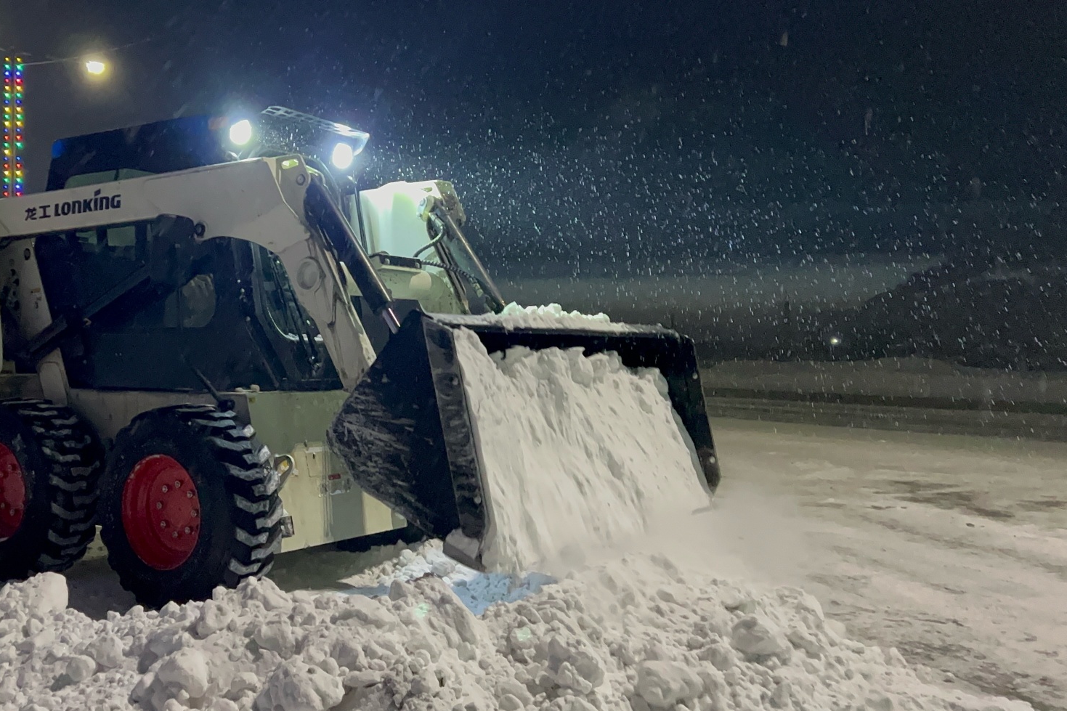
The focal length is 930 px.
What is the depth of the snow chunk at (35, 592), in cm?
461.3
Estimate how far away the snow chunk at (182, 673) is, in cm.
329.1
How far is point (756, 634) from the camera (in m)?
3.832
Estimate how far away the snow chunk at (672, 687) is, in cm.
339.1
